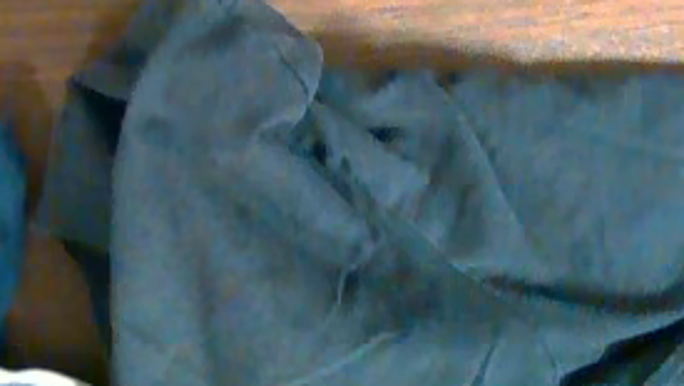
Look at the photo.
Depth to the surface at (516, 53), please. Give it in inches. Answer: 12.5 in
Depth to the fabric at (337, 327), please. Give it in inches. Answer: 11.3 in
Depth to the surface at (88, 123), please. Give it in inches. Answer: 10.3 in
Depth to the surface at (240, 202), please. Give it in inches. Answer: 10.6 in
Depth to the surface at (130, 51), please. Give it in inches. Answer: 10.3 in
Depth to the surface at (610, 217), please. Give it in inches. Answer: 12.9 in
